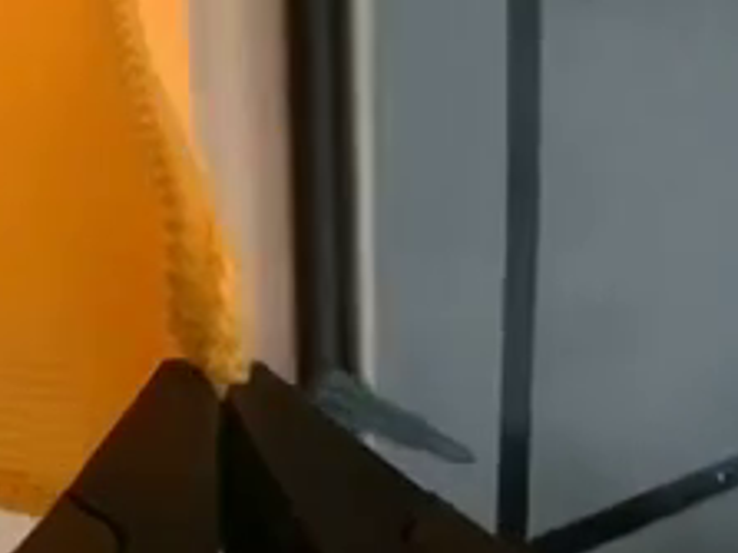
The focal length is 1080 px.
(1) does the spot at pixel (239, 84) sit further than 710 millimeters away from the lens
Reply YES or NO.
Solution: NO
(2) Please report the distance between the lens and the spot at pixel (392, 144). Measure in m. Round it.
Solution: 1.58 meters
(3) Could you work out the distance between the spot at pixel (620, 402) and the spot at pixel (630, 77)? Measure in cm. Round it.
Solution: 57 centimeters
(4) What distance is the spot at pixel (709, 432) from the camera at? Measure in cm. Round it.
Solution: 222 centimeters
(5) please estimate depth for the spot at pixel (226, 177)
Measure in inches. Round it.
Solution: 16 inches
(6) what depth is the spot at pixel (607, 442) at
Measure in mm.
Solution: 2033 millimeters
